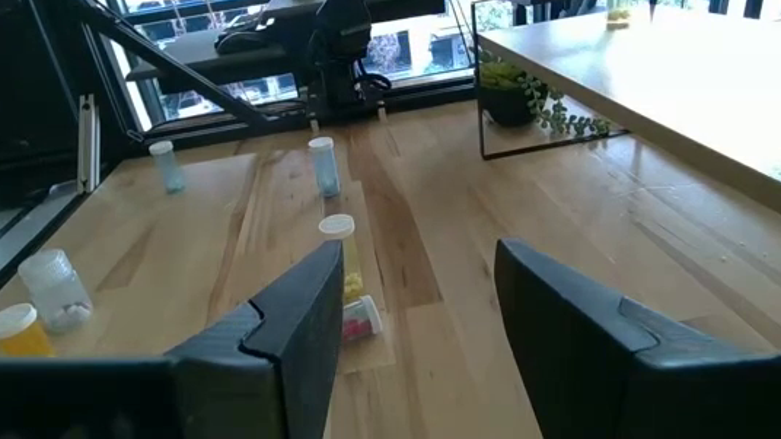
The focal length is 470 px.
(1) gripper to the white cap at (15, 317): go left or go right?
1: right
2: left
Solution: 2
(2) How much approach distance remains between the fingertips and the white cap at (15, 317)?
1: 15.6 centimetres
2: 24.3 centimetres
Solution: 1
(3) In the hand cam, gripper up or down to aim squarely at the white cap at (15, 317)?
1: up
2: down
Solution: 2
